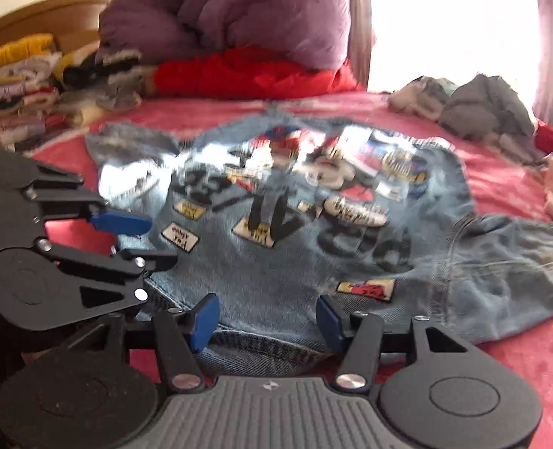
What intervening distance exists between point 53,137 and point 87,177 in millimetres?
333

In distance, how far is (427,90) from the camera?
626 millimetres

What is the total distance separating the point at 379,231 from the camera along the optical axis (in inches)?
8.54

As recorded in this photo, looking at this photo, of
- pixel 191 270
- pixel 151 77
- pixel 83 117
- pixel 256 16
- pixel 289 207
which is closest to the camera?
pixel 191 270

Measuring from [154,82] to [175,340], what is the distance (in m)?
0.786

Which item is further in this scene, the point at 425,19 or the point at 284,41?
the point at 425,19

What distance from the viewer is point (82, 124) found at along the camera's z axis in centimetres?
48.4

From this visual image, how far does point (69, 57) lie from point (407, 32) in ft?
9.122

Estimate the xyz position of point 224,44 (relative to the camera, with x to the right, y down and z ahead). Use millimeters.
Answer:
(-146, -521, 679)

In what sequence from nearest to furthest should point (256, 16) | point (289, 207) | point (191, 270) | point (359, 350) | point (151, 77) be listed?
1. point (359, 350)
2. point (191, 270)
3. point (289, 207)
4. point (256, 16)
5. point (151, 77)

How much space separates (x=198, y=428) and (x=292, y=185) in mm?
235

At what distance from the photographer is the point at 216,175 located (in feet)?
0.902

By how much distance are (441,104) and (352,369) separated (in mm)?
774

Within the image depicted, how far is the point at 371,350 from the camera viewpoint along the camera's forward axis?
0.071 metres

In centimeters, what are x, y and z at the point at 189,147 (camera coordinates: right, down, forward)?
(-11.2, -10.1, 34.2)

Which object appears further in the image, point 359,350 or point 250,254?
point 250,254

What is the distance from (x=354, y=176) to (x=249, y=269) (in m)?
0.161

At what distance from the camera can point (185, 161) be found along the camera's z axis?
30.7 cm

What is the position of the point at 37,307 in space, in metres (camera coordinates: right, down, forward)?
(-0.092, 0.031, 0.076)

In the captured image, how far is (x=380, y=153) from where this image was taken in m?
0.341

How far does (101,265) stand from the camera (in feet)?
0.395

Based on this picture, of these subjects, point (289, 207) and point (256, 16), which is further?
point (256, 16)

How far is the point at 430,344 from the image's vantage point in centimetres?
7.4
